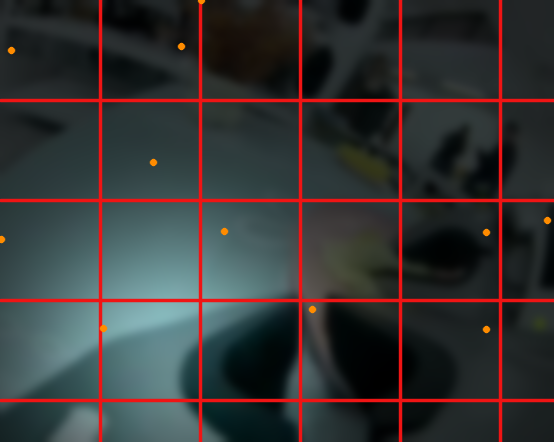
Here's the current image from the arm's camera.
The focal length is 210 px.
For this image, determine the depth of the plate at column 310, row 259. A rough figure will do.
17 cm
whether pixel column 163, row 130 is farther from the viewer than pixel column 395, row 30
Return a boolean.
False
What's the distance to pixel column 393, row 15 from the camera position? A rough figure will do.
335 cm
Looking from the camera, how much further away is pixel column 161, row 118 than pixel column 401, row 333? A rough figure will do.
21 cm
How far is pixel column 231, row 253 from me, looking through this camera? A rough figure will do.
16 cm
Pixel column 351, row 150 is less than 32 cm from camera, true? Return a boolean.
False
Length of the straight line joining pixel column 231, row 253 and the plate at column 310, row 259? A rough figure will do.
6 cm
